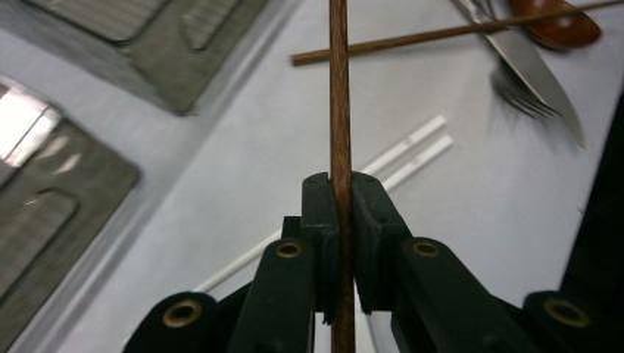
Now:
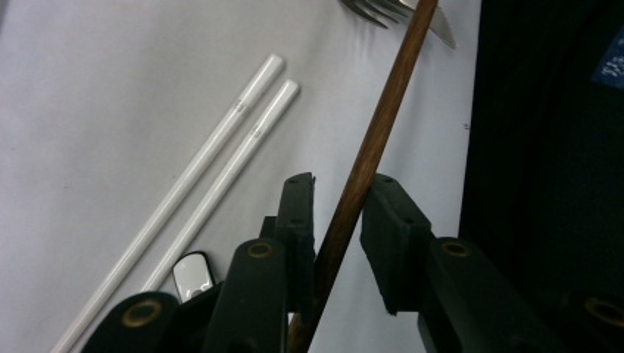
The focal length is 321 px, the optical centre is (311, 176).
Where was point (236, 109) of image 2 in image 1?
[404, 143]
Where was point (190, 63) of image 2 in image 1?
[378, 104]
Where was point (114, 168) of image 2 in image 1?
[308, 156]
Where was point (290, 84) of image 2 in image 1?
[447, 138]
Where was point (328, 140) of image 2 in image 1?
[465, 185]
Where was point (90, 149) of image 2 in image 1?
[296, 139]
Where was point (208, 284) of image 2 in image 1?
hidden
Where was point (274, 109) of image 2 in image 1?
[430, 152]
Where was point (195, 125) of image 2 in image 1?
[370, 145]
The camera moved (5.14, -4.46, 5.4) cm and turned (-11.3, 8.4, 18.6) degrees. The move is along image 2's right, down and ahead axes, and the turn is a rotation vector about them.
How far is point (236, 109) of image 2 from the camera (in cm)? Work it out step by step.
Same point in image 1: (404, 143)
Lens distortion: small
Without the rotation = (404, 143) rotated by (11.3, -8.4, -18.6) degrees = (333, 58)
Shift in x = 333 − 236 = 97 px
Pixels from centre = 333 − 311 = 22 px
Depth = (focal length × move right − pixels from centre × move ahead) ÷ shift = (321 × 5.14 − 22 × 5.4) ÷ 97 = (1649.94 − 118.8) ÷ 97 = 1531.14 ÷ 97 = 15.8 cm
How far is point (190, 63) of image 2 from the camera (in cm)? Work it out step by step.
Same point in image 1: (378, 104)
Lens distortion: small
Without the rotation = (378, 104) rotated by (11.3, -8.4, -18.6) degrees = (295, 25)
Shift in x = 295 − 190 = 105 px
Pixels from centre = 295 − 311 = -16 px
Depth = (focal length × move right − pixels from centre × move ahead) ÷ shift = (321 × 5.14 − (-16) × 5.4) ÷ 105 = (1649.94 − (-86.4)) ÷ 105 = 1736.34 ÷ 105 = 16.5 cm
